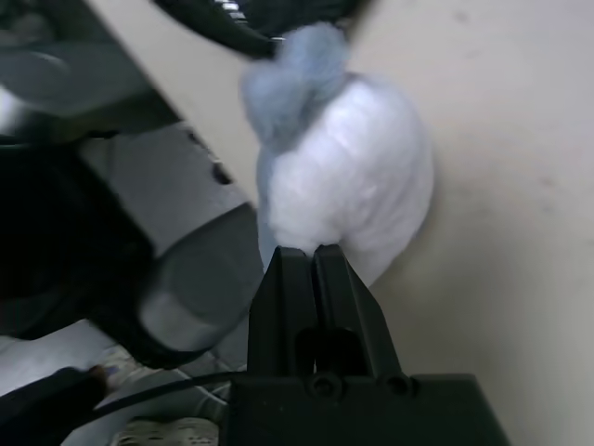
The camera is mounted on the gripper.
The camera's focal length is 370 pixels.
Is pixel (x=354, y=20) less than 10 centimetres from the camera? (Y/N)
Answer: N.
